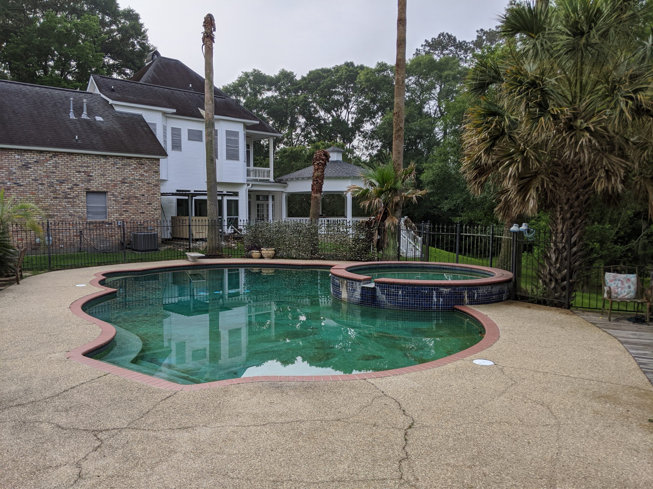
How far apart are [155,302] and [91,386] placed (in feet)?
20.7

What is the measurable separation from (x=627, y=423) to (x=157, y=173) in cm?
2118

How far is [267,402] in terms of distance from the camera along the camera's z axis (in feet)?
14.8

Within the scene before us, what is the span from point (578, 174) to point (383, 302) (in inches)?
190

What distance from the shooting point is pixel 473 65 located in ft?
39.3

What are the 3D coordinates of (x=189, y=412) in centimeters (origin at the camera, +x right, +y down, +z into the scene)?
(-128, 157, 423)

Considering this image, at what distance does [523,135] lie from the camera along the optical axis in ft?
30.7

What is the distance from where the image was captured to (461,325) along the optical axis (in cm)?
874

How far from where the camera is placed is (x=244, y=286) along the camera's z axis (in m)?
13.2

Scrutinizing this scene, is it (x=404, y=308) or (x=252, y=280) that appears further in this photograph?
(x=252, y=280)

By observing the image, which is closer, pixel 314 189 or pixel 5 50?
pixel 314 189

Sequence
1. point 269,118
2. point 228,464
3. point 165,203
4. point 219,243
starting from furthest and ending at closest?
point 269,118, point 165,203, point 219,243, point 228,464

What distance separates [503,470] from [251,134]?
26563mm

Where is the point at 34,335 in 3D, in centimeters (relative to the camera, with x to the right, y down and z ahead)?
(-450, 139, 696)

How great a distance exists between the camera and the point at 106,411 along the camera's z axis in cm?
425

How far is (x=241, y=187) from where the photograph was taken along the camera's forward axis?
26.4 meters

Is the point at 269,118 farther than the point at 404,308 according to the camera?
Yes

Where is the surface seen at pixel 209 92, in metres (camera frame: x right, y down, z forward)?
(-4.77, -6.23, 18.52)

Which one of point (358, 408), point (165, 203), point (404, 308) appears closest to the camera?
point (358, 408)

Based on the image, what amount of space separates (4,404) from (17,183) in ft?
55.1

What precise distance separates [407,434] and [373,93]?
4237 centimetres

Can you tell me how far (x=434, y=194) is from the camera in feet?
97.2

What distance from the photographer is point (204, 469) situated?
3281 mm
